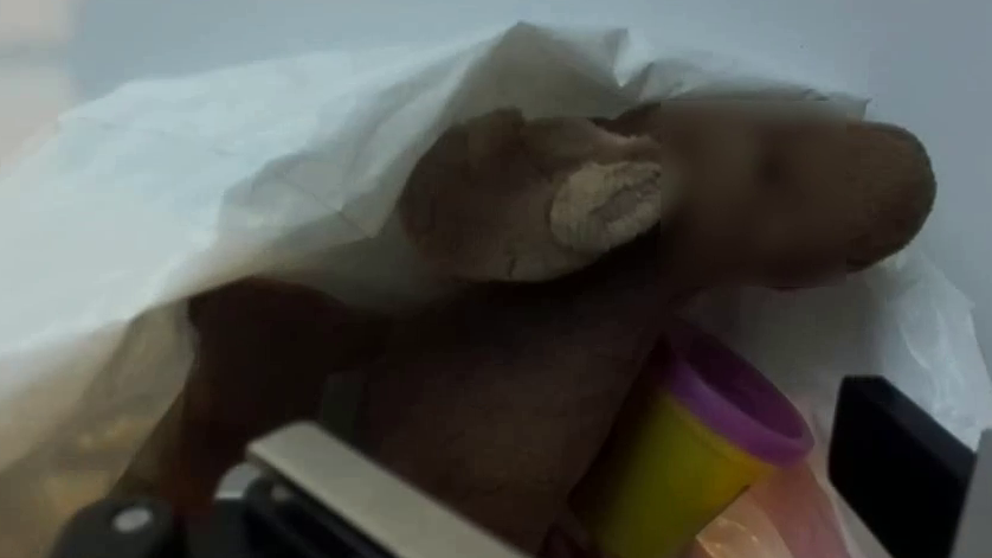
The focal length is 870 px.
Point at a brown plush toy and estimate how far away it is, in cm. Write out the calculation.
Position in the image: (607, 215)
Endpoints: (444, 134), (622, 400)
Apparent size = √((622 - 444)² + (400 - 134)²) = 320 px
Actual size ≈ 6.4 cm
Depth = focal length × actual size / apparent size = 870 × 6.4 / 320 = 17.4 cm
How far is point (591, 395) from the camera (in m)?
0.173
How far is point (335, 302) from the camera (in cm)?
18.0
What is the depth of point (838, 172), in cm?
17.0
